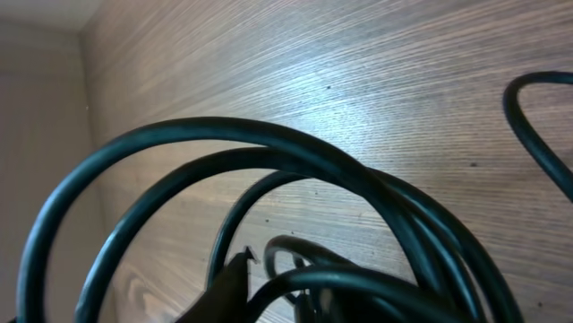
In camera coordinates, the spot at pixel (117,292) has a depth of 28.9 inches.
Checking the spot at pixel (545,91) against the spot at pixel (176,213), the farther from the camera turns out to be the spot at pixel (176,213).
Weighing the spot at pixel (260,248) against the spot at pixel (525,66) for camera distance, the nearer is the spot at pixel (525,66).
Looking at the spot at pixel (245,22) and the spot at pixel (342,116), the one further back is the spot at pixel (245,22).
